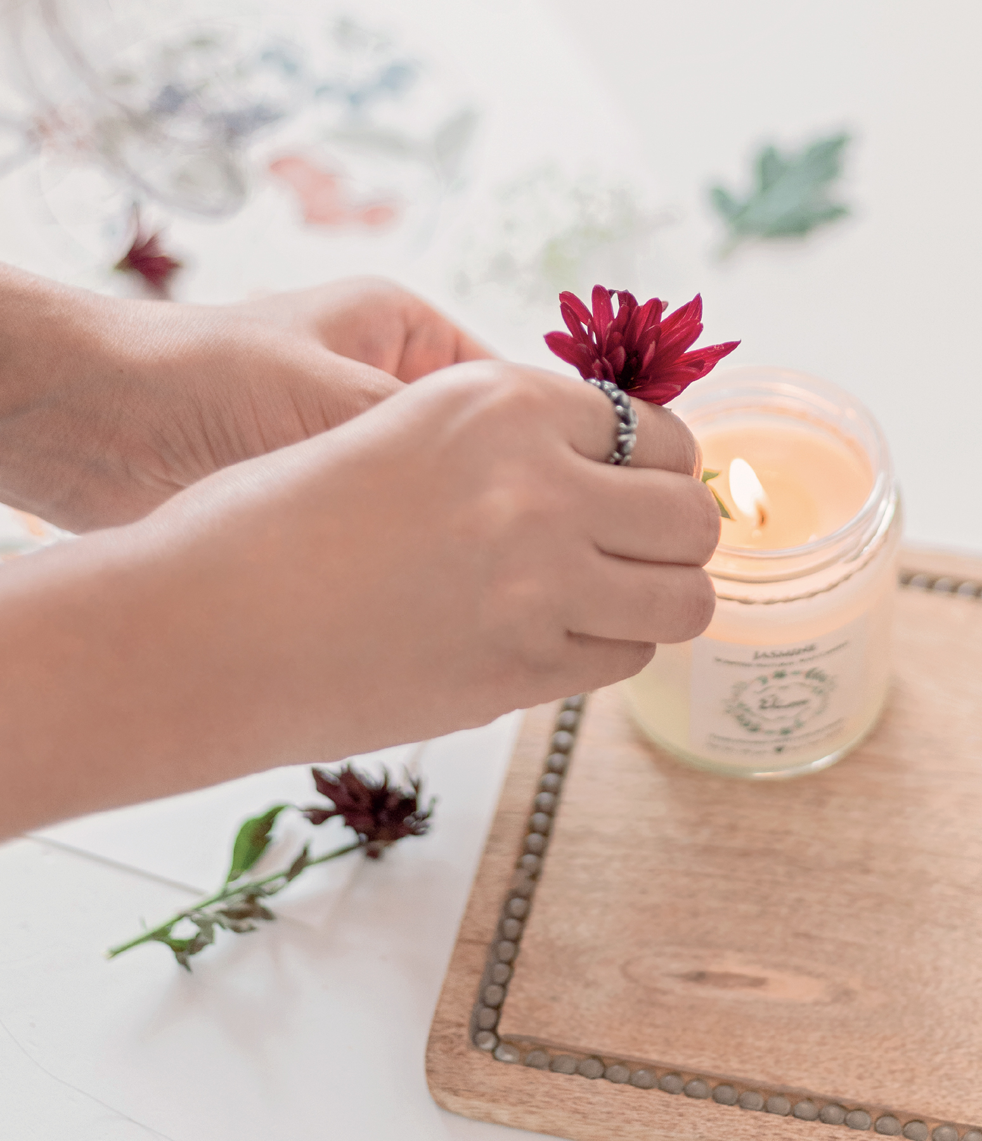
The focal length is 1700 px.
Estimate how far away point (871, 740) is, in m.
0.511
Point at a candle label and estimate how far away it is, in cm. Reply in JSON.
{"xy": [776, 694], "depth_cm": 47.4}
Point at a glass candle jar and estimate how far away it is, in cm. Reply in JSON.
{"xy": [783, 583], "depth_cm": 45.6}
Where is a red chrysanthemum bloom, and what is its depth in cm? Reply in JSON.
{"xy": [634, 342], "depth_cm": 40.4}
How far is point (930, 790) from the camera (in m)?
0.497
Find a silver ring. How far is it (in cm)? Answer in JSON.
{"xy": [622, 421], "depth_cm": 39.9}
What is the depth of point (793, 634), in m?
0.461
